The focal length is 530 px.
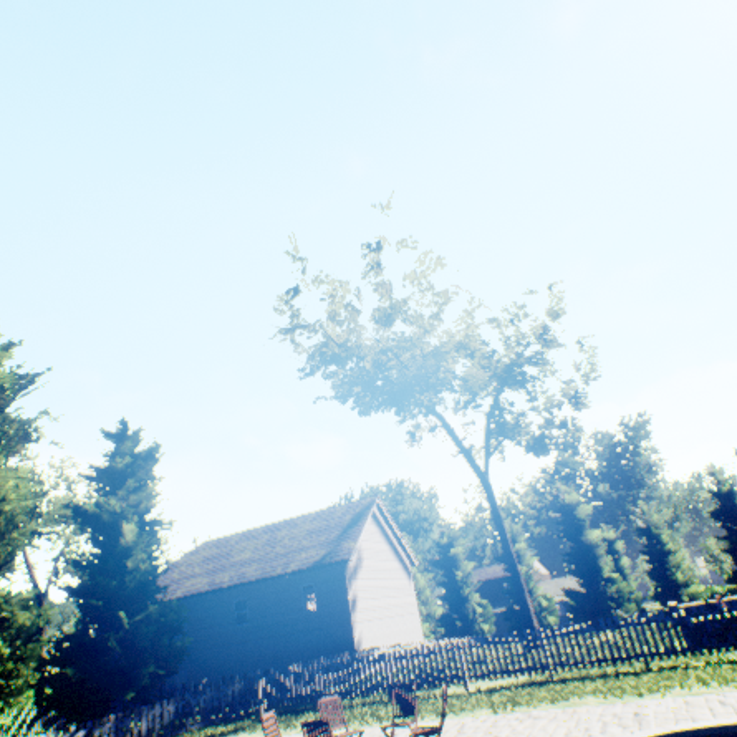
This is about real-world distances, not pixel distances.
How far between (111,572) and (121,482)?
12.0 ft

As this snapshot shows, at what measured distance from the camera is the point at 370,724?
44.0ft

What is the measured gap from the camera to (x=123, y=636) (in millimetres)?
19693

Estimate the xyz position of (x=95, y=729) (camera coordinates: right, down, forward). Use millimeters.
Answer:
(-8089, 10762, 15263)

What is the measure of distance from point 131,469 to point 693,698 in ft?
67.8

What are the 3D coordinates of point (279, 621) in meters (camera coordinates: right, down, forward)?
(-5.34, 15.27, 31.04)

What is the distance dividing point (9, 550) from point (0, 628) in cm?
207

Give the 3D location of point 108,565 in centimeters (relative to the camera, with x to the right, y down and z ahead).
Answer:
(-1012, 778, 2028)

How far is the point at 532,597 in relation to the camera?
141 ft

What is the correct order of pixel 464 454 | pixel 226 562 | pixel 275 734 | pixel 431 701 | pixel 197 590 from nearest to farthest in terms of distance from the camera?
1. pixel 275 734
2. pixel 431 701
3. pixel 464 454
4. pixel 197 590
5. pixel 226 562

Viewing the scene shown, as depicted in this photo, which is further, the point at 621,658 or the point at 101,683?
the point at 101,683

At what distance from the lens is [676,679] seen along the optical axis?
1221 centimetres

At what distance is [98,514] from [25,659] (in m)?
6.54

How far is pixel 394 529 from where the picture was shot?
3741 cm

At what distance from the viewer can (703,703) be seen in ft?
31.7

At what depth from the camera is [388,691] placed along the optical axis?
56.9 feet

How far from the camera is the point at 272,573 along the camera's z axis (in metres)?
32.1

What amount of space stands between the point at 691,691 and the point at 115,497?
67.4 ft

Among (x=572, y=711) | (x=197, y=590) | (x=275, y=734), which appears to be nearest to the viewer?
(x=275, y=734)

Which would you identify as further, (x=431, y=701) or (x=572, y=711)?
(x=431, y=701)

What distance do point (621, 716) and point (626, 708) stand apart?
0.72 m

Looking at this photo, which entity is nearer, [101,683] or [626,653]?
[626,653]

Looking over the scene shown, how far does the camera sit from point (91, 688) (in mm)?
18750
